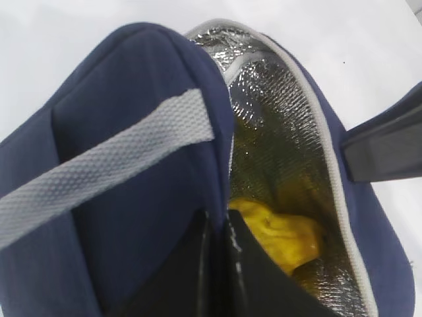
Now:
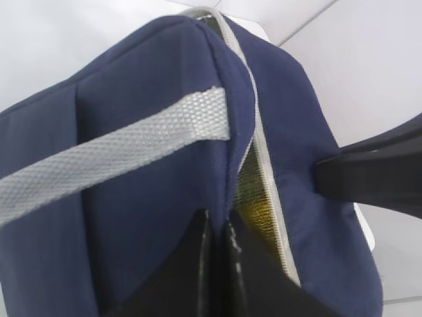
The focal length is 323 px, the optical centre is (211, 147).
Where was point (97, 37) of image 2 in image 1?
[264, 32]
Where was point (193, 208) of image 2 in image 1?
moved
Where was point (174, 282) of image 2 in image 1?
on the gripper
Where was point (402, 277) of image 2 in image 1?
out of view
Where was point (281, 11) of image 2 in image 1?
out of view
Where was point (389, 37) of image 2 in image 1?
out of view
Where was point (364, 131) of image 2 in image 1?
out of view
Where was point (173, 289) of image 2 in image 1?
on the gripper
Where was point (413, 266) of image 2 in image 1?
out of view
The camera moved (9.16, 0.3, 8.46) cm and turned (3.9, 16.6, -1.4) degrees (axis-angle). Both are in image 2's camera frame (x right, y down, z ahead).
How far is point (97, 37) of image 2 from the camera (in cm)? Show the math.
Match in image 1: (264, 32)
Lens distortion: small
Without the rotation = (264, 32) rotated by (-3.9, -16.6, 1.4) degrees = (172, 57)
Parallax in x = 172 − 97 = 75 px
Pixels from centre = 172 − 211 = -39 px
Depth = (focal length × move right − pixels from centre × move ahead) / parallax = (323 × 9.16 − (-39) × 8.46) / 75 = (2958.68 − (-329.94)) / 75 = 3288.62 / 75 = 43.8 cm
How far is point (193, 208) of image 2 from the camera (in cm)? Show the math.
Match in image 1: it moved, so can't triangulate
Depth by eye ≈ 11.4 cm
